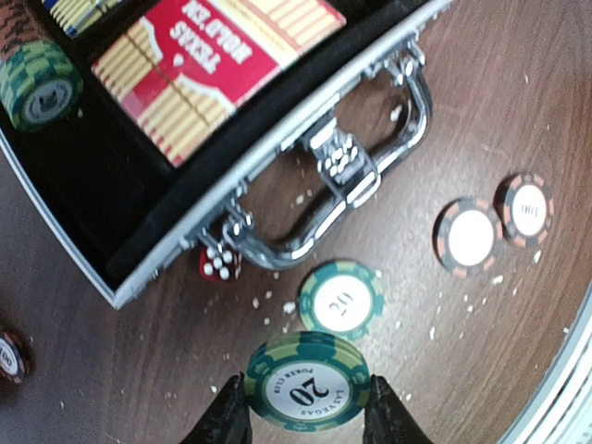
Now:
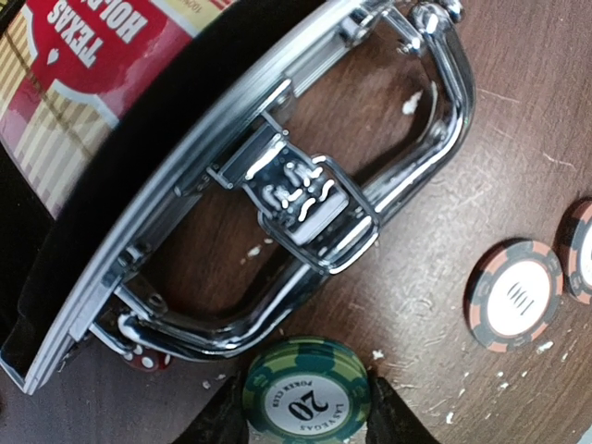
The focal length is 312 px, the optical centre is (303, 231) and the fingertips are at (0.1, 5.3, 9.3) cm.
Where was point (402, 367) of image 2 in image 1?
[396, 284]
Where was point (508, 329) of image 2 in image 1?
[466, 261]
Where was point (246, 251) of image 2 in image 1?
[294, 199]
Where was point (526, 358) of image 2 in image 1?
[484, 286]
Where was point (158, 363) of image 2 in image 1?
[232, 274]
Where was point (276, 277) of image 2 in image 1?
[313, 215]
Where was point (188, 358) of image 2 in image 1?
[260, 264]
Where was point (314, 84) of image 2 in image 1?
[341, 99]
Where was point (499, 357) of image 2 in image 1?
[462, 282]
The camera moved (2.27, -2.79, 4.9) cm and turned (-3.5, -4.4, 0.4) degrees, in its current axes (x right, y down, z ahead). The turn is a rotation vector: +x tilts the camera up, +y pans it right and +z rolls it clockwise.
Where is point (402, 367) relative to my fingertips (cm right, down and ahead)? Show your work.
In image 1: (396, 284)
Lens distortion: too large to triangulate
Estimated depth ≈ 9.2 cm
Right of the camera ≈ 3.2 cm
Down from the camera ≈ 4.5 cm
From the fingertips = (right, down, depth) − fingertips = (3.2, 4.5, 9.2) − (0.1, 5.3, 9.3) = (3.1, -0.8, -0.1) cm
Between the fingers? maybe
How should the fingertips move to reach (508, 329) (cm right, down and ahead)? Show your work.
In image 1: (466, 261)
Lens distortion: too large to triangulate
Estimated depth ≈ 8.6 cm
Right of the camera ≈ 6.9 cm
Down from the camera ≈ 3.3 cm
From the fingertips = (right, down, depth) − fingertips = (6.9, 3.3, 8.6) − (0.1, 5.3, 9.3) = (6.8, -2.0, -0.7) cm
Between the fingers? no
